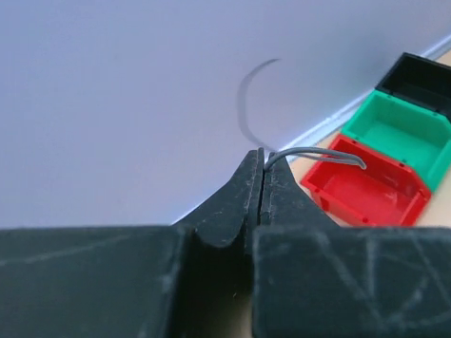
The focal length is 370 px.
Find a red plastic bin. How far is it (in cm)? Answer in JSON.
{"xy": [385, 195], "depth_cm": 65.2}
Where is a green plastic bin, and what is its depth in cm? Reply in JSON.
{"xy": [413, 135], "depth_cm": 71.6}
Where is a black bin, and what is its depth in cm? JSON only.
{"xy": [438, 87], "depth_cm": 76.2}
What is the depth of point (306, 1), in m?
0.577
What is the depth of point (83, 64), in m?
0.438
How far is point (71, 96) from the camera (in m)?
0.452
